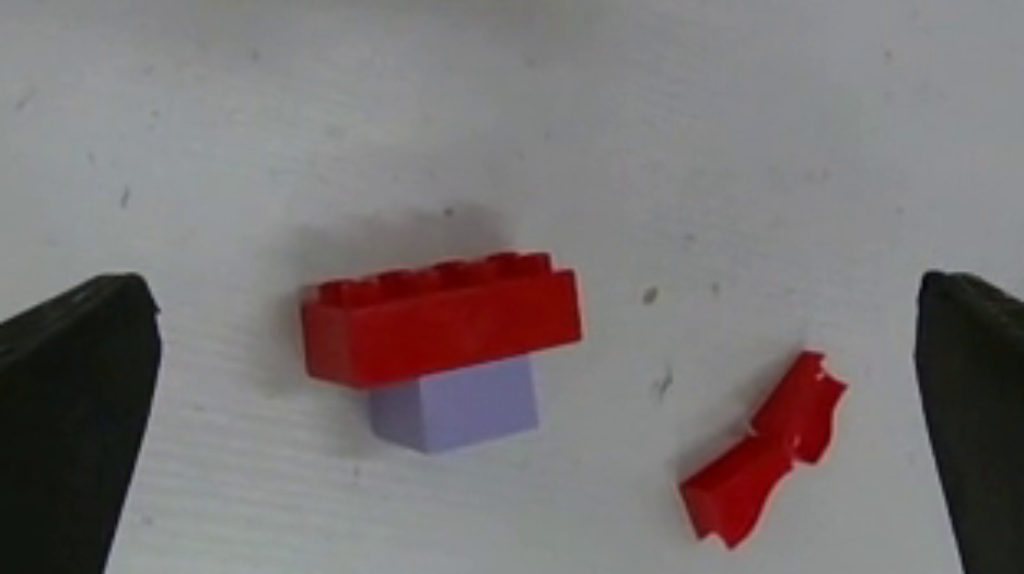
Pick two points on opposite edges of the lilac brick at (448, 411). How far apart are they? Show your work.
Actual size ≈ 4.3 cm
Opposite edges: (373, 429), (536, 392)
Apparent size = sqrt((536 - 373)^2 + (429 - 392)^2) = 167 px
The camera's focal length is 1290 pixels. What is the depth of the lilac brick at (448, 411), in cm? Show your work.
Depth = focal length * actual size / apparent size = 1290 * 4.3 / 167 = 33.2 cm
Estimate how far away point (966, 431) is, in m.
0.131
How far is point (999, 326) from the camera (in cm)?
12.3
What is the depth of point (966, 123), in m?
0.457
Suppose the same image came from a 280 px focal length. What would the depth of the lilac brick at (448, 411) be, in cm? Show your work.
Depth = focal length * actual size / apparent size = 280 * 4.3 / 167 = 7.2 cm
